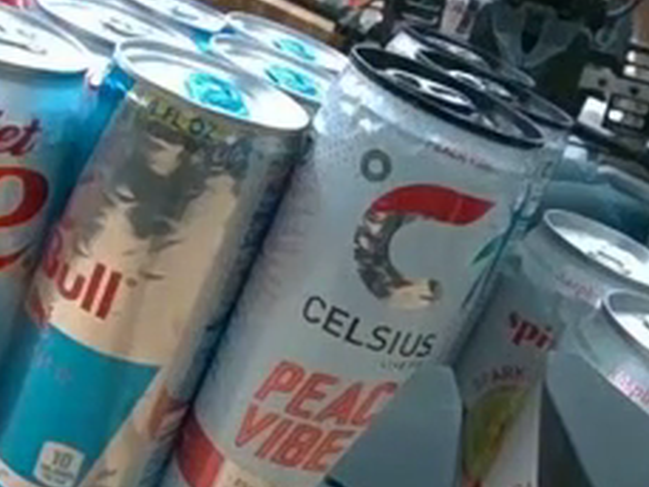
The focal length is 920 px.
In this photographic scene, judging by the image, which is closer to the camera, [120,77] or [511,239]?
[120,77]

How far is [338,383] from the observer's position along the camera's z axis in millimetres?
234

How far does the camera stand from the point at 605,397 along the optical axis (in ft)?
0.295

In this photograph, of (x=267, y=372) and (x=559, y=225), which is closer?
(x=267, y=372)

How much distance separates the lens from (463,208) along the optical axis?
0.713 feet

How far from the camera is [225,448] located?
249mm

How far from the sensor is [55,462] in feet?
0.817

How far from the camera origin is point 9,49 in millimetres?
234

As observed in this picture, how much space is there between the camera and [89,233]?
23.1 centimetres

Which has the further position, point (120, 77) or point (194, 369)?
point (194, 369)

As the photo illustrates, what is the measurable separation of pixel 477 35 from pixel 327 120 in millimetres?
369

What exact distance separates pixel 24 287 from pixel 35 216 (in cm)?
2.2

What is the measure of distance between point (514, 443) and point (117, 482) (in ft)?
0.366

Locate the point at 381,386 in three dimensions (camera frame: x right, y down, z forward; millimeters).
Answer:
(15, 37, 237)

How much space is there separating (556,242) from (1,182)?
5.94 inches

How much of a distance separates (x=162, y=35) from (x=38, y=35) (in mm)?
71

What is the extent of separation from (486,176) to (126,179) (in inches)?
3.39

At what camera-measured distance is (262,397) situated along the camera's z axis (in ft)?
0.789

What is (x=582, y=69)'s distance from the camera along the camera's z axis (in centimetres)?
56.5

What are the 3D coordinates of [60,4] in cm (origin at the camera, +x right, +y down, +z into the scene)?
(-8.4, -7.7, 30.1)

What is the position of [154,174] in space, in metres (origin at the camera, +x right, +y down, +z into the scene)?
(-0.040, -0.016, 0.222)
